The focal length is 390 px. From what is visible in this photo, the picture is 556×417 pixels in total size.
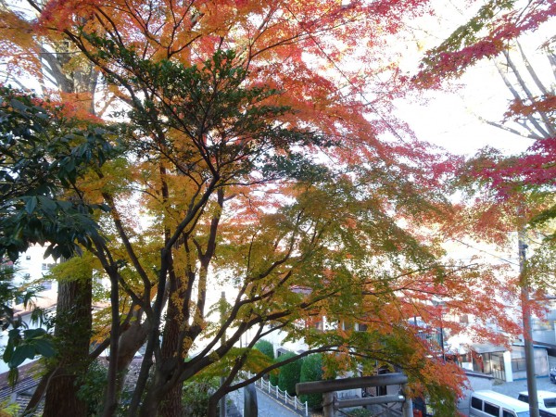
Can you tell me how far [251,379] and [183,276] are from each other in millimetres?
1904

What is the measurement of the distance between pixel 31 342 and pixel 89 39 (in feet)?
9.97

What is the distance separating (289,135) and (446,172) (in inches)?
149

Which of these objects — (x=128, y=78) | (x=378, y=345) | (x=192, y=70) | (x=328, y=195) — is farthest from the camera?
(x=378, y=345)

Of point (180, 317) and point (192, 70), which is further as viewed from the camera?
point (180, 317)

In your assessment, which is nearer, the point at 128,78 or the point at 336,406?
the point at 128,78

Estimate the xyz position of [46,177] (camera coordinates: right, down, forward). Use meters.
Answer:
(-1.69, -0.23, 2.85)

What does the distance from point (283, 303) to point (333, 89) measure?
3.54 m

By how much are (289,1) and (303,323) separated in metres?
6.02

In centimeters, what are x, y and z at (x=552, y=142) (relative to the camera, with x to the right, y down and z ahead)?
(411, -99, 582)

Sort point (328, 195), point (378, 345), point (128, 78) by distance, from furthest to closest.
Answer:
point (378, 345) > point (328, 195) > point (128, 78)

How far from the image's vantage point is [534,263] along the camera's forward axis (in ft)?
20.8

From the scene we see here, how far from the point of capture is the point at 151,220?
6.16 meters

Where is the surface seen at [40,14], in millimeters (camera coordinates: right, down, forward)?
(-3206, -2619, 5258)

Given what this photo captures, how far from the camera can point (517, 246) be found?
24.6 ft

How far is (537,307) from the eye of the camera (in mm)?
7266

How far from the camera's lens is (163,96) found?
4.19 meters

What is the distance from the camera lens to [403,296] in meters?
8.07

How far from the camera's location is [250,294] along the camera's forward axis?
19.4ft

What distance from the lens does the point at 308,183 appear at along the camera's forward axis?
5234mm

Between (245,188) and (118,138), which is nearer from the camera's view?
(118,138)

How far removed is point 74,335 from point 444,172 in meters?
7.04

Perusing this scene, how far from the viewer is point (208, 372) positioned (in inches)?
298
